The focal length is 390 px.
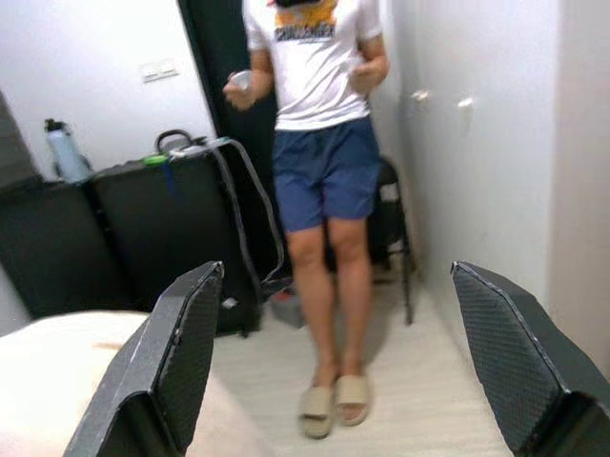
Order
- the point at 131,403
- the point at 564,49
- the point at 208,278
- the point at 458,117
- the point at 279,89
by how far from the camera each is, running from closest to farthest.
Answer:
the point at 131,403 < the point at 208,278 < the point at 564,49 < the point at 458,117 < the point at 279,89

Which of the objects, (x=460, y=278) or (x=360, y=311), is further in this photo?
(x=360, y=311)

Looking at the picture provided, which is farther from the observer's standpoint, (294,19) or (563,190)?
(294,19)

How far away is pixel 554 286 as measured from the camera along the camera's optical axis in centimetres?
66.7

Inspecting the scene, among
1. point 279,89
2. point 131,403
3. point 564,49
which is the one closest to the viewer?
point 131,403

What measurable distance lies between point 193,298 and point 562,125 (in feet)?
2.122

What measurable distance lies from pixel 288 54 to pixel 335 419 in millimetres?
1127

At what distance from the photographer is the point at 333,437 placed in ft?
3.726

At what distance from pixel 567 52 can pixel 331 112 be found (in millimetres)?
713

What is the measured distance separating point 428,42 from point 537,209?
60.7cm

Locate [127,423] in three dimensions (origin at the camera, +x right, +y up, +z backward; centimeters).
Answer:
(-3.0, -3.4, -6.5)

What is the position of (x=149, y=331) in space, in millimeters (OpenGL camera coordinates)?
(-31, -22, -78)

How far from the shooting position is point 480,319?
96 millimetres

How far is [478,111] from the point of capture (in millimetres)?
784

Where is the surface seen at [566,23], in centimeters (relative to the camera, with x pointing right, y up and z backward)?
(34.8, 26.7, -51.4)

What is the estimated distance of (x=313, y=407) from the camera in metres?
1.202

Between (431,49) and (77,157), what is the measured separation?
131.3 centimetres

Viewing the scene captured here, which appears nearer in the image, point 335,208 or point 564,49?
point 564,49

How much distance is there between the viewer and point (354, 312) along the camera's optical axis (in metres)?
1.288

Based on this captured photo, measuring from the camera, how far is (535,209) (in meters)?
0.639

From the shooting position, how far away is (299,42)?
113.2 cm

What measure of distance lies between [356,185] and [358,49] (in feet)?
1.367

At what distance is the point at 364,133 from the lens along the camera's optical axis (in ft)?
3.928
